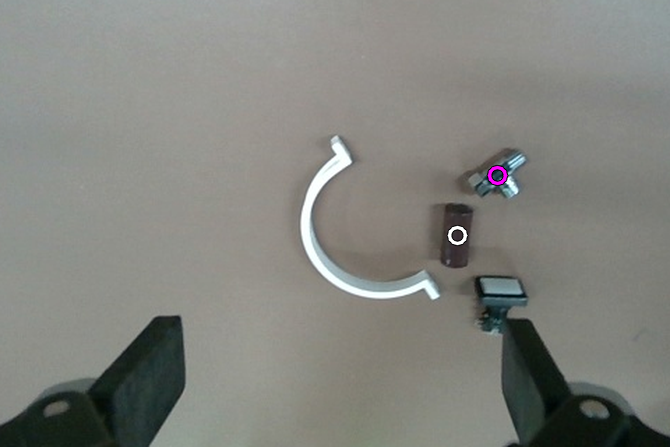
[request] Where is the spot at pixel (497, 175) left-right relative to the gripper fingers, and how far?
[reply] Right 130 mm
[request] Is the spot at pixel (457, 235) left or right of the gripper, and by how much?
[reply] Right 90 mm
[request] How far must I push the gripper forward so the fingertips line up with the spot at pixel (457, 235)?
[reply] Around 378 mm
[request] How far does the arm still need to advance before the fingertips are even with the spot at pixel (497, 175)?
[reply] Around 376 mm
